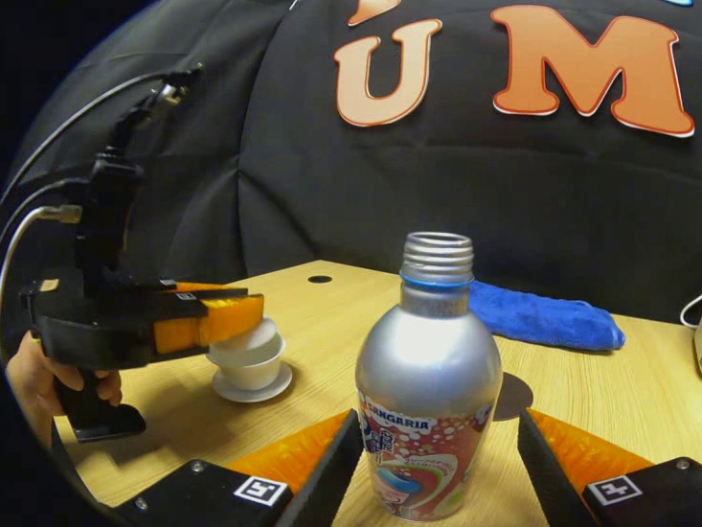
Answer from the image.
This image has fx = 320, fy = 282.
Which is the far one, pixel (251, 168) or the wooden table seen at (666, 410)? Pixel (251, 168) is deeper.
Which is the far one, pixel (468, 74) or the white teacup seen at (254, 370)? Pixel (468, 74) is deeper.
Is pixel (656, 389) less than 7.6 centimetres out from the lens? Nope.
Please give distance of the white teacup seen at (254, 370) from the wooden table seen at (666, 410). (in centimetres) Roughly 41.3 centimetres in a straight line.
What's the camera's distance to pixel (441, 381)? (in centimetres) Maybe 9.1 centimetres.
